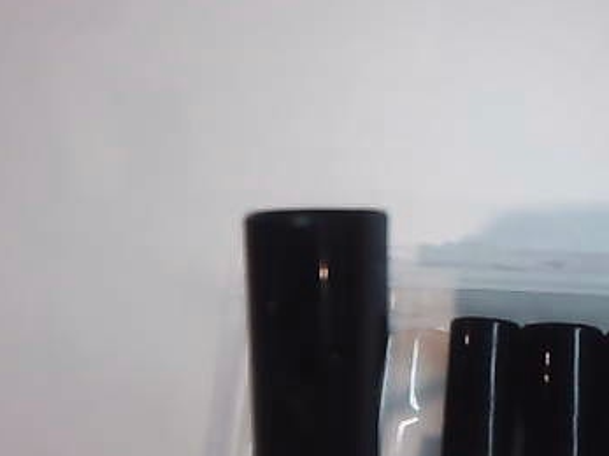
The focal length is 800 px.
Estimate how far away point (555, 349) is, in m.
0.164
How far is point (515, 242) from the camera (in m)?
0.186
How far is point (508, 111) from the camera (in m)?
0.196
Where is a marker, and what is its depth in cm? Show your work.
Pixel: (316, 260)
Edge pixels: (254, 453), (377, 450)
Span in pixels = √((377 − 254)² + (453 − 450)²) = 123 px
Physical span ≈ 1.4 cm
Distance from the camera = focal length × physical span ÷ span in pixels = 800 × 1.4 ÷ 123 = 9.1 cm
